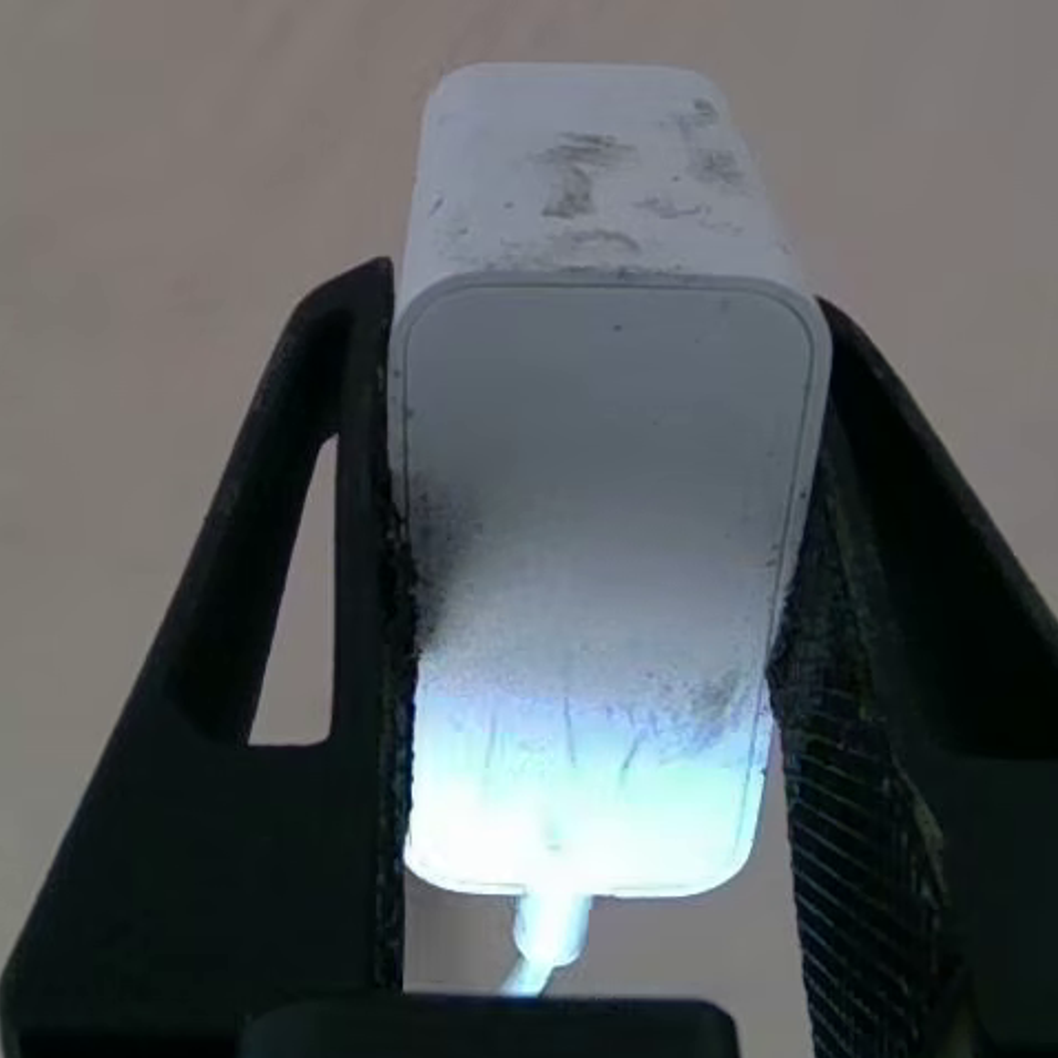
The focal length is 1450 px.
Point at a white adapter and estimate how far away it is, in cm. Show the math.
Pixel: (609, 341)
Endpoints: (406, 522), (802, 522)
Size in pixels = 802 − 406 = 396 px
Actual size ≈ 2.7 cm
Distance from the camera = focal length × actual size ÷ size in pixels = 1450 × 2.7 ÷ 396 = 9.9 cm
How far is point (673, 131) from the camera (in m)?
0.111
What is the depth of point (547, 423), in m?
0.096
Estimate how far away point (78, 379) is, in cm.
30.1
